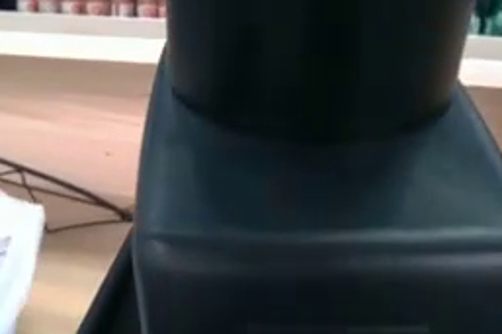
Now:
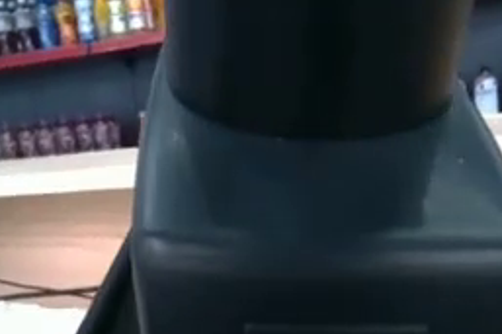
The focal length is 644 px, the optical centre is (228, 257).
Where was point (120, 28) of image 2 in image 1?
out of view
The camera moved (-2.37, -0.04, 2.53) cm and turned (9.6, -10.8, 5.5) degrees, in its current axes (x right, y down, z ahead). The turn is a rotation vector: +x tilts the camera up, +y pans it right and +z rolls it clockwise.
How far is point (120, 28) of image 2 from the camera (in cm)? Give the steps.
In image 1: out of view, so can't triangulate
Depth ≈ 173.4 cm
